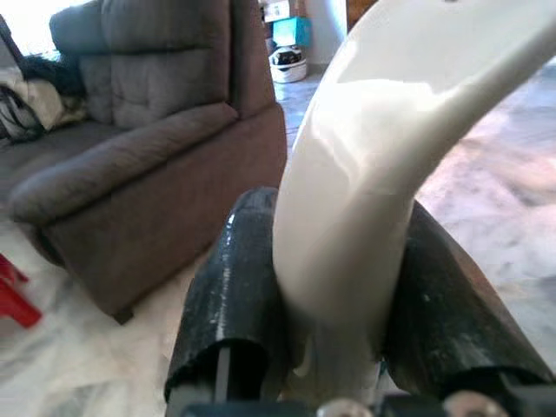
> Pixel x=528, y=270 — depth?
103.3 cm
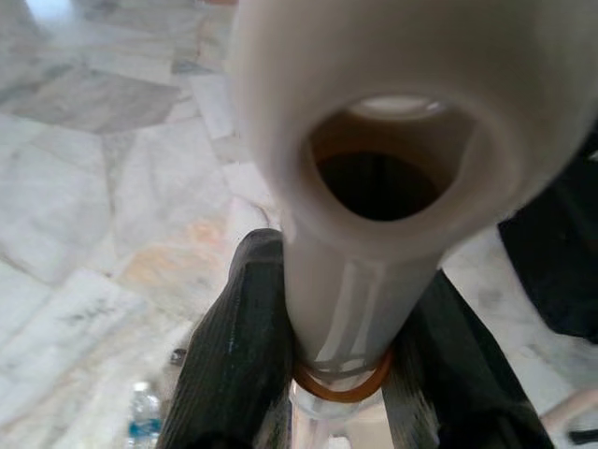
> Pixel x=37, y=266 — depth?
86.2 cm
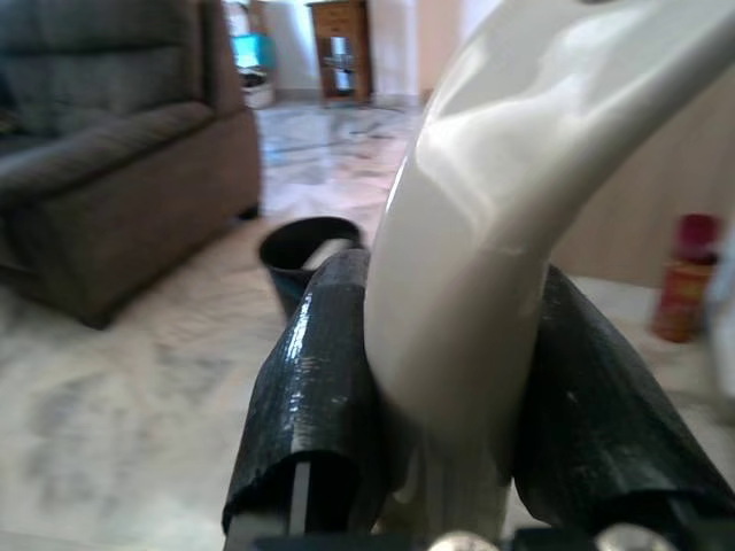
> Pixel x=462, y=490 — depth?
6.5 cm
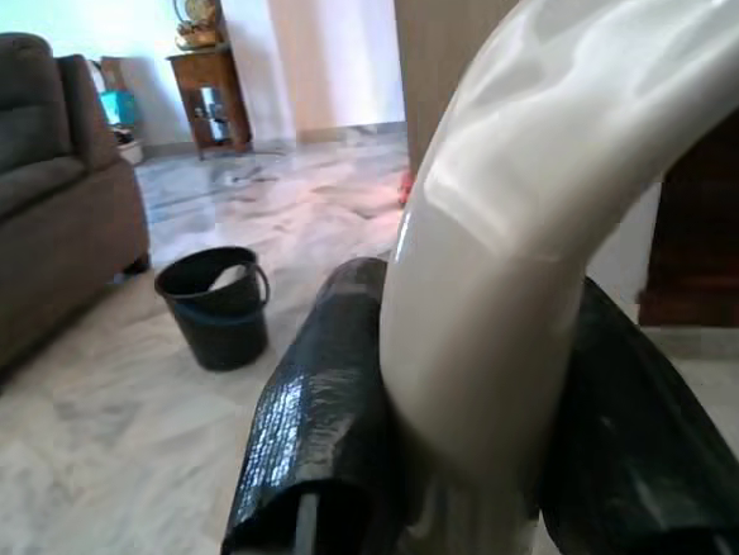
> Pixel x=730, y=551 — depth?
6.8 cm
